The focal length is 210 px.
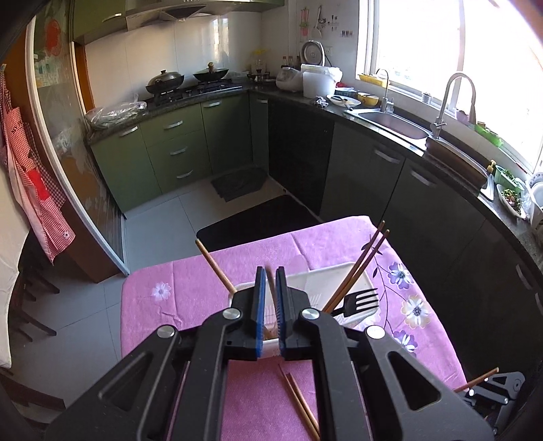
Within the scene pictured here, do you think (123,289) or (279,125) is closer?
(123,289)

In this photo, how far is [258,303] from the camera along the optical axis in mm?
90

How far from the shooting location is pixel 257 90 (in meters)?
1.34

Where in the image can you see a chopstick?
[270,282]

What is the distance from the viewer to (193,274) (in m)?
0.39

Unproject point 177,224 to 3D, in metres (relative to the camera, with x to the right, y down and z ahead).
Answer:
(-0.698, 0.016, 1.486)

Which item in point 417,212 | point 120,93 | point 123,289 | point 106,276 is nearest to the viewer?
point 123,289

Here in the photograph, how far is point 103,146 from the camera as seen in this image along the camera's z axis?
1.05 meters

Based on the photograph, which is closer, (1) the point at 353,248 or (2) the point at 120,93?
(1) the point at 353,248

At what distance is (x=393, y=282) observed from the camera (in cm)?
35.7

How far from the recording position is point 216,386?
0.04 metres

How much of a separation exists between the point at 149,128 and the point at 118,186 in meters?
0.52

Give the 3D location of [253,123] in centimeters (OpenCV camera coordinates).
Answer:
(-12.6, -81.4, 158.0)

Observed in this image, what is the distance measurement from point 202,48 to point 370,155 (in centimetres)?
176.5

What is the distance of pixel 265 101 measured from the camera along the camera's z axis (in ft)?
4.26

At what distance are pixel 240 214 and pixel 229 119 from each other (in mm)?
769

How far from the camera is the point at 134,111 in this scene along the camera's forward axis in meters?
1.13

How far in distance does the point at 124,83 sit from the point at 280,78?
1.33m
